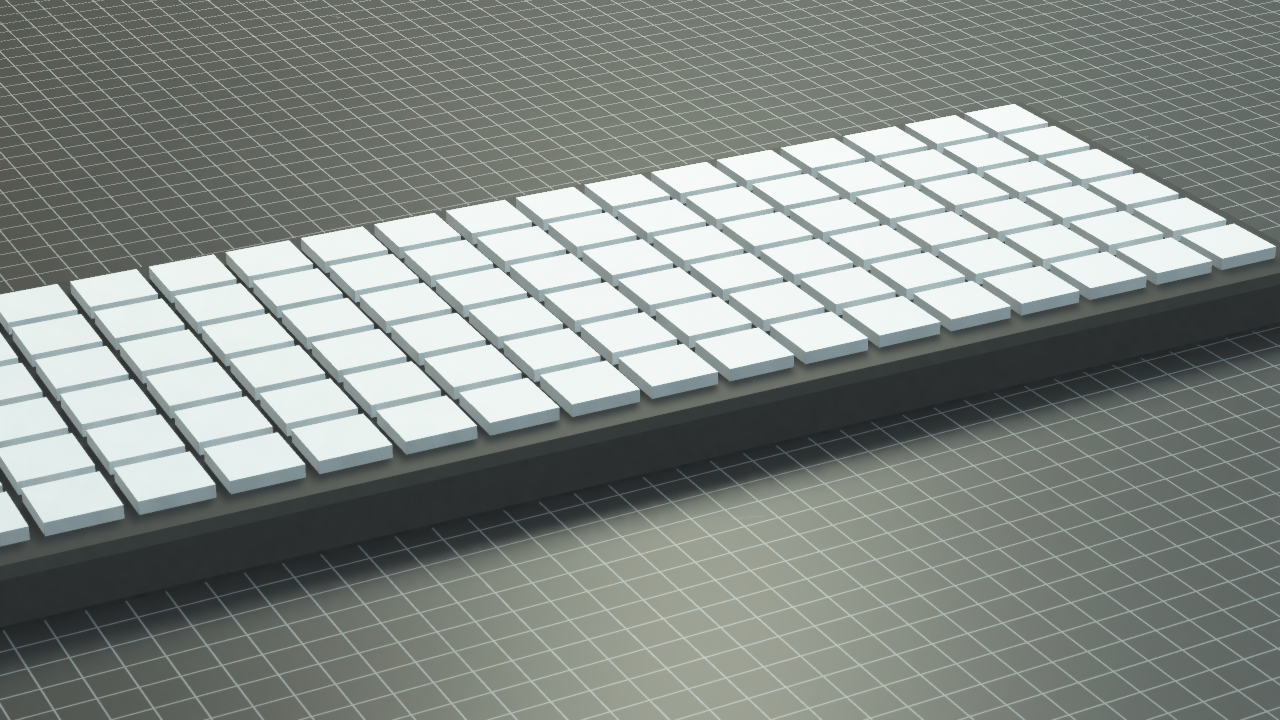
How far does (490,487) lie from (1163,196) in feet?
0.694

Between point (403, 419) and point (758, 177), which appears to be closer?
point (403, 419)

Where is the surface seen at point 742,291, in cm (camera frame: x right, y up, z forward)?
(2.4, 1.6, 63.3)

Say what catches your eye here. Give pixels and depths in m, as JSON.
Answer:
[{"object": "keyboard", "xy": [578, 343], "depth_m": 0.608}]

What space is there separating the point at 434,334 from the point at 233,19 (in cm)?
28.5

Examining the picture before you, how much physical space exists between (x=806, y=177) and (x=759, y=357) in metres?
0.108

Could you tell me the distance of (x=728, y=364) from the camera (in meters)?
0.598

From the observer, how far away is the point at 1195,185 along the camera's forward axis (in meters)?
0.738

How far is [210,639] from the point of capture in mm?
527

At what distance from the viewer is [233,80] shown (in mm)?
814

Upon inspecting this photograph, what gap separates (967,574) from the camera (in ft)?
1.802

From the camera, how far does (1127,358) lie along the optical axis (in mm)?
636

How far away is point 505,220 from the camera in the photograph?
26.45 inches

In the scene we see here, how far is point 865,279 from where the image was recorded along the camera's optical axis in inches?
25.18

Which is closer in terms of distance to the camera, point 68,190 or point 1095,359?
point 1095,359

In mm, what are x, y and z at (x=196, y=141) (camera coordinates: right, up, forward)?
(-124, 61, 768)

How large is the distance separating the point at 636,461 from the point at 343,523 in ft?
0.218

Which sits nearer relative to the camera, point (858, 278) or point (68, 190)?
point (858, 278)
